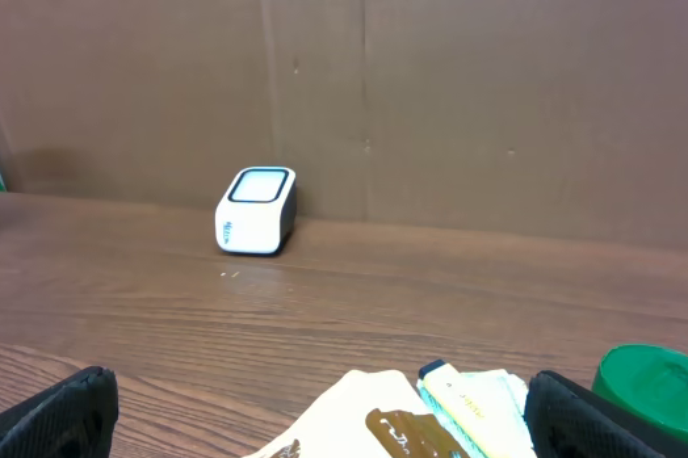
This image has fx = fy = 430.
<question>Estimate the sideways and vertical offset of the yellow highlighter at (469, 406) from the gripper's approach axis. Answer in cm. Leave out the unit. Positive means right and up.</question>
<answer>9.5, -14.9</answer>
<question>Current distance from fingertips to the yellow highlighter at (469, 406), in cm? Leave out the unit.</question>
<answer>22.3</answer>
